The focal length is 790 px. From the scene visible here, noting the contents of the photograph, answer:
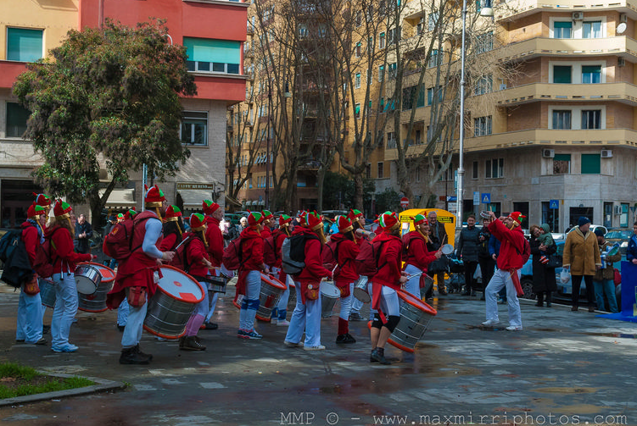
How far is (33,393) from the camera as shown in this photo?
7.19m

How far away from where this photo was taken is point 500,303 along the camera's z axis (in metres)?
18.0

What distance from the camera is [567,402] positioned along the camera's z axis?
7.53 meters

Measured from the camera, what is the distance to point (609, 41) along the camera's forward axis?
4959cm

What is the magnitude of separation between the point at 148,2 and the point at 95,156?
33.5ft

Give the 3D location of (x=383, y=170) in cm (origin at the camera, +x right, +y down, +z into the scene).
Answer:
(545, -354, 6589)

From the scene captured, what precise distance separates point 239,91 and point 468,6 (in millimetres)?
13161

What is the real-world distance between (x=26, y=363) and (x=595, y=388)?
6.34m

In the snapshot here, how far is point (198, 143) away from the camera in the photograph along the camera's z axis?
124ft

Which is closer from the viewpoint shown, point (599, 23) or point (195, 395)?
point (195, 395)

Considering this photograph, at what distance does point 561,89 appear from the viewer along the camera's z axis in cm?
4998

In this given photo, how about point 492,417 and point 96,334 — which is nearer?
point 492,417

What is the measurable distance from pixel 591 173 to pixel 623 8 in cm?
1045

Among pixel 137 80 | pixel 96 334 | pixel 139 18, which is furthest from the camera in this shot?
pixel 139 18

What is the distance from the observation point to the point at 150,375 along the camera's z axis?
850 centimetres

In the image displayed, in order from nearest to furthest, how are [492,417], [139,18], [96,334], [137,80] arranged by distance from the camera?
1. [492,417]
2. [96,334]
3. [137,80]
4. [139,18]

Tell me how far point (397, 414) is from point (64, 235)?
543 cm

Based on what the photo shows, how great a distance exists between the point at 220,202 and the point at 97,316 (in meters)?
24.1

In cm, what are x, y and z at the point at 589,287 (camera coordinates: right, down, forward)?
(568, 156, 1654)

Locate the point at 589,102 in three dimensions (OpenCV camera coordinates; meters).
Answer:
(17.28, -7.10, 50.48)

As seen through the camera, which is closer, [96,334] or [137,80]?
[96,334]

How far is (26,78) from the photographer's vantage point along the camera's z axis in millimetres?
30168

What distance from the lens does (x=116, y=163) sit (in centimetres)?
2882
